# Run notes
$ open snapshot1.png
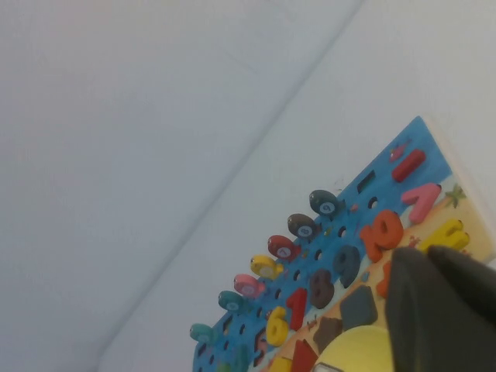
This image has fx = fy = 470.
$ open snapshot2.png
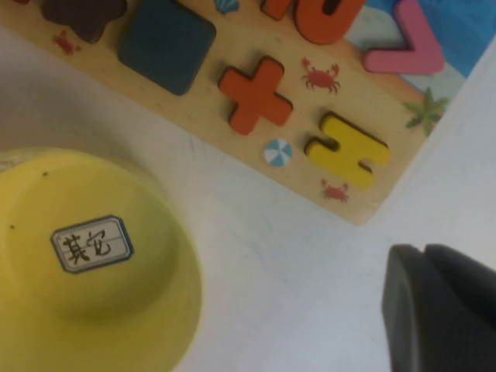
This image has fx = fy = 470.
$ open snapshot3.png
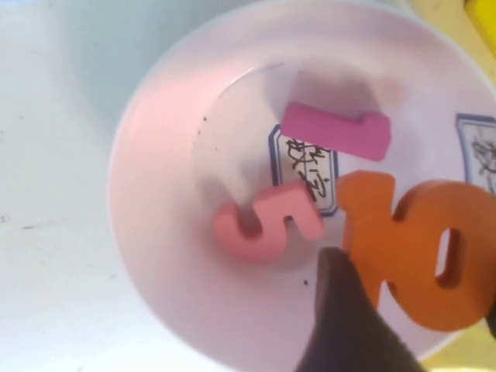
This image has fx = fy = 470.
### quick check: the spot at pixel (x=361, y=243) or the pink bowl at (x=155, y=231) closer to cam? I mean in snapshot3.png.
That would be the spot at pixel (x=361, y=243).

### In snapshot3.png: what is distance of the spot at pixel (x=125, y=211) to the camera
Looks like 6.3 inches.

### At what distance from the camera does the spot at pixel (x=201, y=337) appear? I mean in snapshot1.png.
Maybe 25.8 inches.

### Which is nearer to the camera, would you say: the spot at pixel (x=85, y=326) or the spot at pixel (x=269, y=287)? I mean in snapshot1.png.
The spot at pixel (x=269, y=287) is in front.

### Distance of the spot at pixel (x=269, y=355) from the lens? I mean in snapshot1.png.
19.5 inches, roughly.

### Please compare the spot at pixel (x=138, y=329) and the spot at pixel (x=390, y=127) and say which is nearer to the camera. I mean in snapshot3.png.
The spot at pixel (x=390, y=127) is closer.

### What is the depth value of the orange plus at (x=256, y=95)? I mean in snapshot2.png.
8.5 inches from the camera.

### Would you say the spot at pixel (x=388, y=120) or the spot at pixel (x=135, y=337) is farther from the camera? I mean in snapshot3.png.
That's the spot at pixel (x=135, y=337).

